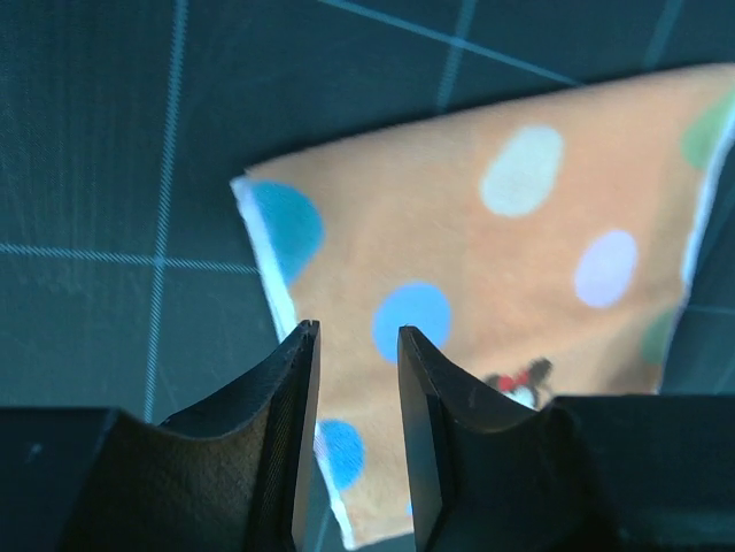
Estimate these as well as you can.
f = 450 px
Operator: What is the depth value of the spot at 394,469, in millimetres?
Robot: 263
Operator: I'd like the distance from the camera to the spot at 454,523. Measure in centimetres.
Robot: 6.8
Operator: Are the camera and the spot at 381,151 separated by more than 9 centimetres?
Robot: Yes.
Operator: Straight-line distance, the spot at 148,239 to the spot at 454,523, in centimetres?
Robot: 15.5
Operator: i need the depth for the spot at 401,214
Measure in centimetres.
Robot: 19.7
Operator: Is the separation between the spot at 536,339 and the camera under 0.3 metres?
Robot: Yes.
